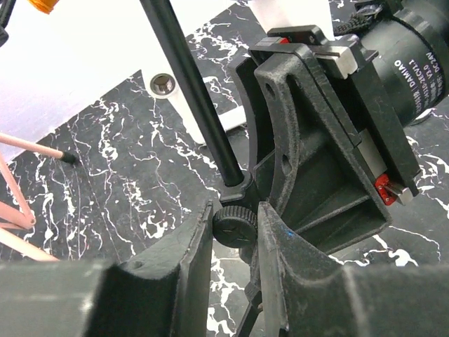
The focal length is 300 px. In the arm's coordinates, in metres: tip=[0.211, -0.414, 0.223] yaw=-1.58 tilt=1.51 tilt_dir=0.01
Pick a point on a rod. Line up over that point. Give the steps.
Rod: at (218, 140)
Spot straight below the gripper: (235, 207)
Gap right in the picture ≈ 0.001 m
Gap up in the picture ≈ 0.018 m
Picture right, in the arm's axes = (cos(yaw), sin(yaw)) = (cos(-1.58), sin(-1.58)) = (-0.009, -1.000)
Picture up, in the arm's axes = (-sin(yaw), cos(yaw)) = (1.000, -0.009)
Move = gap right × picture right + gap up × picture up = 0.001 × (-0.009, -1.000) + 0.018 × (1.000, -0.009) = (0.018, -0.001) m
Target = tip + move = (0.211, -0.414) + (0.018, -0.001) = (0.229, -0.415) m
Distance to move = √(0.018² + (-0.001)²) = 0.018 m
Lined up before moving (within 0.02 m)? 0.018 < 0.02, so yes
